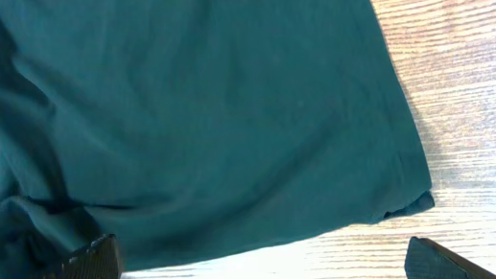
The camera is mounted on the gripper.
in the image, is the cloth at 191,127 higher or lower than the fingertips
In the image, the cloth at 191,127 appears higher than the fingertips.
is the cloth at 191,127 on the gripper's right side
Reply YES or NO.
NO
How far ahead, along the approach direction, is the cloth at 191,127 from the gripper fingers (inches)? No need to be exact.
Ignoring sideways offset, the cloth at 191,127 is ahead of the fingertips along the gripper's axis by 7 inches.
